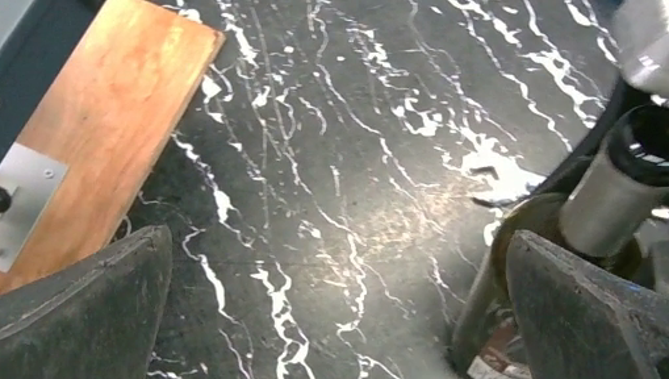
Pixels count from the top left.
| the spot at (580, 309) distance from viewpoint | 105 mm |
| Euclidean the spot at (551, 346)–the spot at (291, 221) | 376 mm |
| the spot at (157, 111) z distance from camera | 503 mm |
